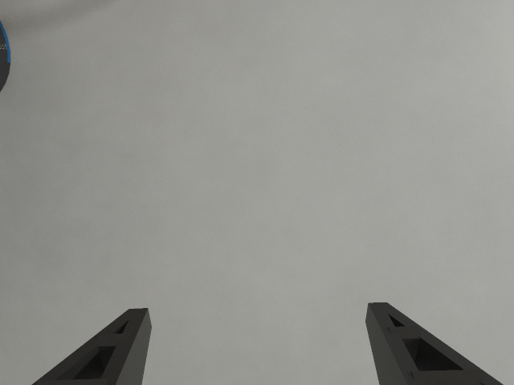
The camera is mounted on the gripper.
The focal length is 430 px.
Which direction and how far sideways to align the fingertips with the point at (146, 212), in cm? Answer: left 7.3 centimeters
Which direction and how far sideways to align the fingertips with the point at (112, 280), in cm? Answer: left 10.2 centimeters
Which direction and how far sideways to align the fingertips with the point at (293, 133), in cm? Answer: right 2.5 centimeters
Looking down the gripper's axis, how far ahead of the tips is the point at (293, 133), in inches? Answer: 7.1 inches
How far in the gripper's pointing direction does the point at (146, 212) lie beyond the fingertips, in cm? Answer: 18.0 centimeters
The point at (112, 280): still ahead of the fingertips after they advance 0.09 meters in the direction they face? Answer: yes
